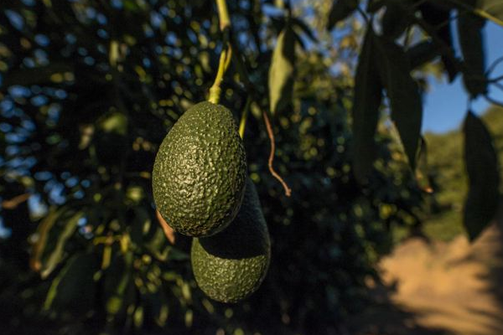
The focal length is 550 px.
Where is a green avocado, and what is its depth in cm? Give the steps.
Position in the image: (200, 172)
Endpoints: (192, 235), (210, 103)
Size in pixels = √((210 - 192)² + (235 - 103)²) = 133 px
Real size ≈ 9.5 cm
Distance = focal length · real size / size in pixels = 550 · 9.5 / 133 = 39.3 cm
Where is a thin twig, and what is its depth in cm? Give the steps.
Position in the image: (272, 156)
Endpoints: (263, 112), (287, 196)
Size in pixels = √((287 - 263)² + (196 - 112)²) = 87 px
Real size ≈ 7.0 cm
Distance = focal length · real size / size in pixels = 550 · 7.0 / 87 = 44.3 cm
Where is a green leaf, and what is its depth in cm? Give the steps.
Position in the image: (365, 108)
Endpoints: (362, 182), (370, 28)
Size in pixels = √((370 - 362)² + (182 - 28)²) = 154 px
Real size ≈ 16.4 cm
Distance = focal length · real size / size in pixels = 550 · 16.4 / 154 = 58.6 cm
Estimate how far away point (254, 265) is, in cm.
43.8
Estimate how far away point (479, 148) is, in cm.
60.4
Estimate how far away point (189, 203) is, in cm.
38.7
